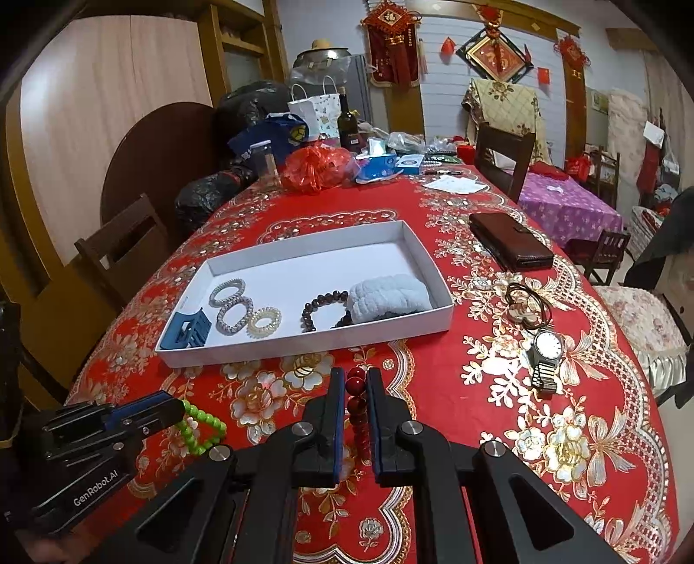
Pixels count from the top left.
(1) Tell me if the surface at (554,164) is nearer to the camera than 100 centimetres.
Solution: no
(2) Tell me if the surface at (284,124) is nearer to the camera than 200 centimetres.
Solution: yes
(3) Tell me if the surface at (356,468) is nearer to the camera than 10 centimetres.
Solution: no
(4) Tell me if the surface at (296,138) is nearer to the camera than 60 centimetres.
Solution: no
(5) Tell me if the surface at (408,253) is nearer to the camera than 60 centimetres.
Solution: yes
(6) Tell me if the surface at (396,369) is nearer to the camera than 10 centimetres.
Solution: no
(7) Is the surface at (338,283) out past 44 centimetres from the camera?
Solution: no
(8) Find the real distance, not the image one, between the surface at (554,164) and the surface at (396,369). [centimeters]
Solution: about 342.9 centimetres
